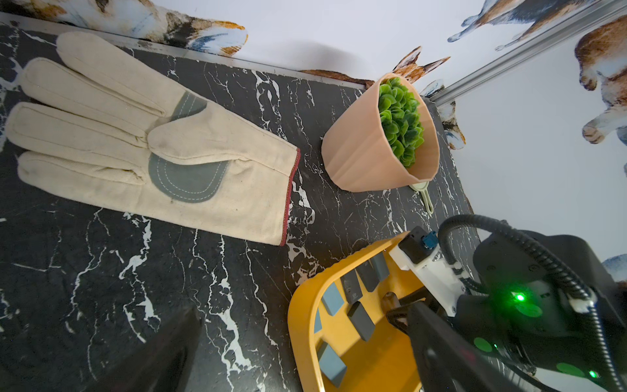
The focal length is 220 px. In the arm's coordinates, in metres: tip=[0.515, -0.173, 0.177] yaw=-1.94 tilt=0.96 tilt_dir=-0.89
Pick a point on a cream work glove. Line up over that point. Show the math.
Cream work glove: pixel (153, 146)
Going straight down, the gripper lands at: (214, 288)
Error right in the image ≈ -0.073 m
Error up in the image ≈ 0.120 m
Image right, in the arm's axes = (cos(yaw), sin(yaw)) = (cos(-1.94), sin(-1.94)) = (-0.361, -0.933)
Image up, in the arm's axes = (-sin(yaw), cos(yaw)) = (0.933, -0.361)
Move = error right × image right + error up × image up = -0.073 × (-0.361, -0.933) + 0.120 × (0.933, -0.361) = (0.138, 0.025) m
Target = tip + move = (0.515, -0.173) + (0.138, 0.025) = (0.653, -0.148) m
Length of the move = √(0.138² + 0.025²) = 0.140 m
Lined up to begin with (within 0.02 m)? 0.140 ≥ 0.02, so no
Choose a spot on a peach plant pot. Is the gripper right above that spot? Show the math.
Peach plant pot: pixel (366, 154)
Going straight down, the gripper lands at: (214, 288)
Error right in the image ≈ 0.128 m
Error up in the image ≈ 0.137 m
Image right, in the arm's axes = (cos(yaw), sin(yaw)) = (cos(-1.94), sin(-1.94)) = (-0.361, -0.933)
Image up, in the arm's axes = (-sin(yaw), cos(yaw)) = (0.933, -0.361)
Move = error right × image right + error up × image up = 0.128 × (-0.361, -0.933) + 0.137 × (0.933, -0.361) = (0.082, -0.169) m
Target = tip + move = (0.515, -0.173) + (0.082, -0.169) = (0.597, -0.342) m
Length of the move = √(0.082² + (-0.169)²) = 0.188 m
Lined up (within 0.02 m)? 0.188 ≥ 0.02, so no
